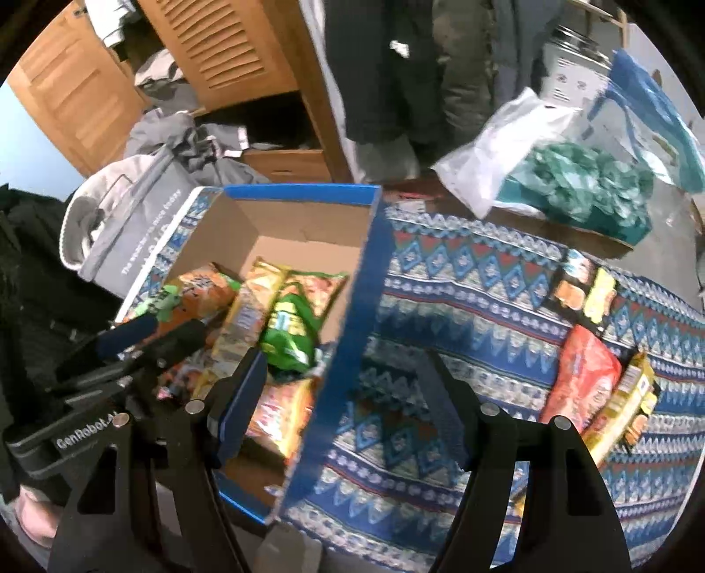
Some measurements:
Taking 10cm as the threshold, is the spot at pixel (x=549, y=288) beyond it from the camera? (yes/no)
Yes
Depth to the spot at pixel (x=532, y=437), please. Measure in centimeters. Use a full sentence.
In this image, the depth of the spot at pixel (x=532, y=437) is roughly 6.0cm.
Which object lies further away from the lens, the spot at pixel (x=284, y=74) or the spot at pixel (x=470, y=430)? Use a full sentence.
Between the spot at pixel (x=470, y=430) and the spot at pixel (x=284, y=74), the one that lies farther from the camera is the spot at pixel (x=284, y=74).
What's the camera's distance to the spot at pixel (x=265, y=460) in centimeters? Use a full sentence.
Seen from the camera, the spot at pixel (x=265, y=460) lies at a depth of 25.4cm.
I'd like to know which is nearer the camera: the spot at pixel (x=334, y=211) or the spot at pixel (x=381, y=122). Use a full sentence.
Comparing the spot at pixel (x=334, y=211) and the spot at pixel (x=381, y=122), the smaller distance from the camera belongs to the spot at pixel (x=334, y=211).
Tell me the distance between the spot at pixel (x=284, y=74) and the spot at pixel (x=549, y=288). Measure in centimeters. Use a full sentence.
The direct distance between the spot at pixel (x=284, y=74) and the spot at pixel (x=549, y=288) works out to 68.3cm.
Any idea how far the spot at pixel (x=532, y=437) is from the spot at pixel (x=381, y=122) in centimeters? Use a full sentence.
The real-world distance between the spot at pixel (x=532, y=437) and the spot at pixel (x=381, y=122) is approximately 52.8cm.
